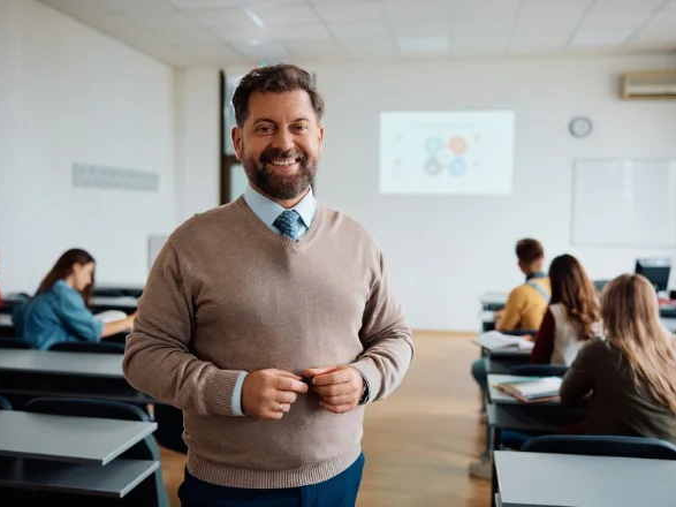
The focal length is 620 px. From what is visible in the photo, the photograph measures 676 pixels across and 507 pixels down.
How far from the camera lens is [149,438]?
2249 mm

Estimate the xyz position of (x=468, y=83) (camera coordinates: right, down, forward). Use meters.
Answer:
(1.55, -2.03, 7.43)

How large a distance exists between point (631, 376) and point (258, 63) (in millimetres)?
6783

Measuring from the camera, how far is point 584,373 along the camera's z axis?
2258 mm

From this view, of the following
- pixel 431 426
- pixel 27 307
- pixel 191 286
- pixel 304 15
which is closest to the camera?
pixel 191 286

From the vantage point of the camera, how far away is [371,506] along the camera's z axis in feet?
9.97

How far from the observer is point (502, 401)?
2.56 meters

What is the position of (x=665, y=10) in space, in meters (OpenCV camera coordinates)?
(2.92, -2.17, 5.56)

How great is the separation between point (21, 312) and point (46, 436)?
1.85 m

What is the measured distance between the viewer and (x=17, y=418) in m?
2.12

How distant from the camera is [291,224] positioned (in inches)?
49.0

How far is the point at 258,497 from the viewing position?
1170mm

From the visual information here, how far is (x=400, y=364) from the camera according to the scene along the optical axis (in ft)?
4.23

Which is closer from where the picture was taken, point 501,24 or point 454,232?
point 501,24

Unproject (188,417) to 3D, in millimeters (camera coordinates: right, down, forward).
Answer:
(-297, 326, 1240)

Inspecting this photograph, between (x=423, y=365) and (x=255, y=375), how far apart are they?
5.08m

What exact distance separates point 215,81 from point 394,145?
8.06 ft

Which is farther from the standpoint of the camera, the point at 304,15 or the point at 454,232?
the point at 454,232

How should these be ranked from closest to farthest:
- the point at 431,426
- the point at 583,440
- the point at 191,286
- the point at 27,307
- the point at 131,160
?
the point at 191,286 < the point at 583,440 < the point at 27,307 < the point at 431,426 < the point at 131,160

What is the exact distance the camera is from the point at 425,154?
762cm

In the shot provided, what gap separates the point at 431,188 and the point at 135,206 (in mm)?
3523

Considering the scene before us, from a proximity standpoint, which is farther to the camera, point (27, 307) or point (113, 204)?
point (113, 204)

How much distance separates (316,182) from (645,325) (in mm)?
5982
